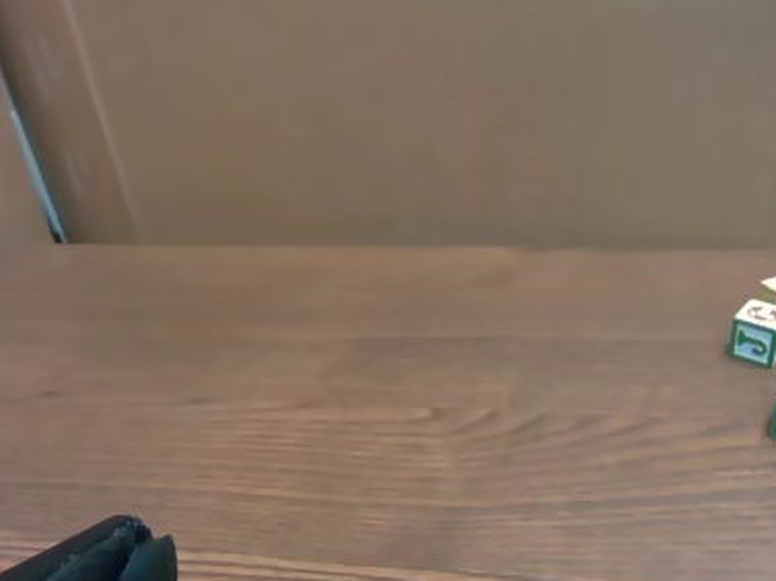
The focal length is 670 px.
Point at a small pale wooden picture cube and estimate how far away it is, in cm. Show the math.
Pixel: (760, 326)
Endpoints: (752, 360), (768, 303)
Apparent size = sqrt((768 - 752)^2 + (360 - 303)^2) = 59 px
Physical size ≈ 3.9 cm
Distance from the camera = focal length * physical size / apparent size = 670 * 3.9 / 59 = 44.3 cm
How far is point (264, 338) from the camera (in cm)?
49.9
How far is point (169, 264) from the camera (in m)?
0.632
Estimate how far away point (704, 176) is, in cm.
57.0
